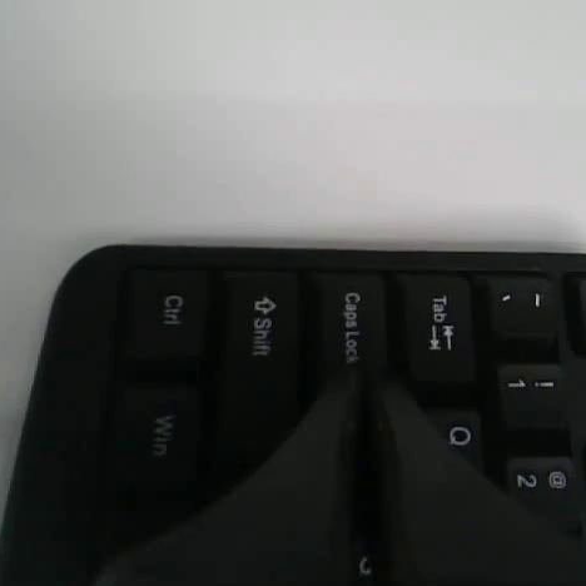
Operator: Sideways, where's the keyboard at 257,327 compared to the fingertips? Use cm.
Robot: 2.2 cm left
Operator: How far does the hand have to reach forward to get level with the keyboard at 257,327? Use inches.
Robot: 0.6 in
